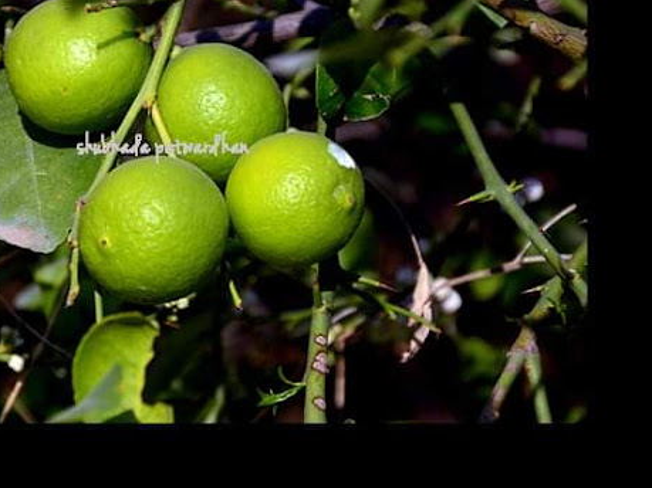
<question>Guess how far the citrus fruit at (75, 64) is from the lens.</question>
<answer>0.529 m</answer>
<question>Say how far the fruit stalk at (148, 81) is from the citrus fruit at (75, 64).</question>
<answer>0.025 m</answer>
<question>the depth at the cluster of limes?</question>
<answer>0.542 m</answer>
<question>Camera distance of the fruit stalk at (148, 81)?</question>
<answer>0.536 m</answer>
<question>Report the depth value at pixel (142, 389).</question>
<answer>0.571 m</answer>
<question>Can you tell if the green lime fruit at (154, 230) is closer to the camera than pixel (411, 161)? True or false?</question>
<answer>true</answer>
